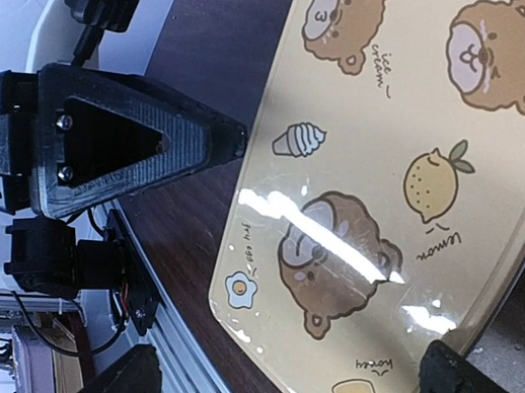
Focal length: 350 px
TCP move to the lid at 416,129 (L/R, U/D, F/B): 4.2 cm right, 6.0 cm up, 4.2 cm forward.
